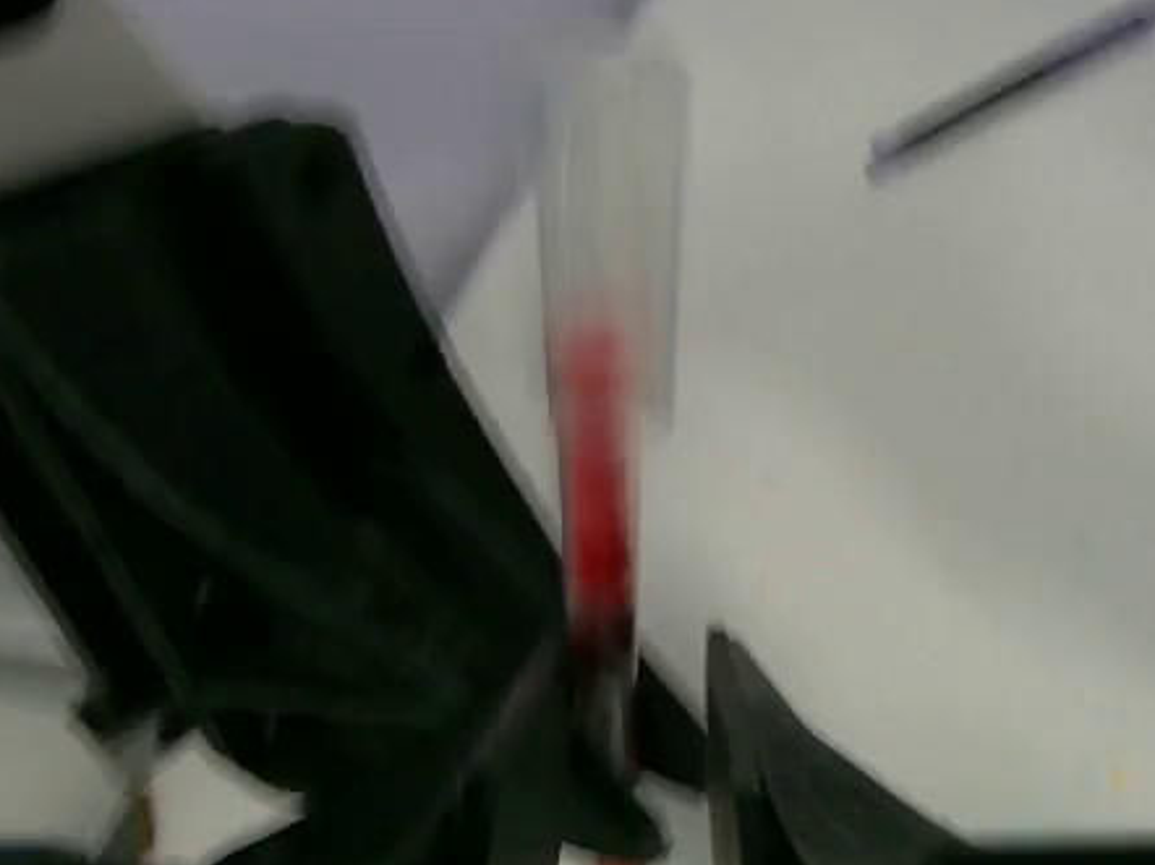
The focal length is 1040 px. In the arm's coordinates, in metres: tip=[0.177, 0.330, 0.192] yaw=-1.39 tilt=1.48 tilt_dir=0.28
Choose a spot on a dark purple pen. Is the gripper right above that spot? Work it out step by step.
Dark purple pen: at (1117, 30)
Spot straight below the gripper: (635, 661)
Offset right in the picture ≈ 0.060 m
Offset up in the picture ≈ 0.261 m
Picture right, in the arm's axes = (cos(yaw), sin(yaw)) = (cos(-1.39), sin(-1.39)) = (0.180, -0.984)
Picture up, in the arm's axes = (-sin(yaw), cos(yaw)) = (0.984, 0.180)
Move = offset right × picture right + offset up × picture up = 0.060 × (0.180, -0.984) + 0.261 × (0.984, 0.180) = (0.268, -0.012) m
Goal = tip + move = (0.177, 0.330) + (0.268, -0.012) = (0.445, 0.318) m
Distance to move = √(0.268² + (-0.012)²) = 0.268 m
Lined up (within 0.02 m)? 0.268 ≥ 0.02, so no
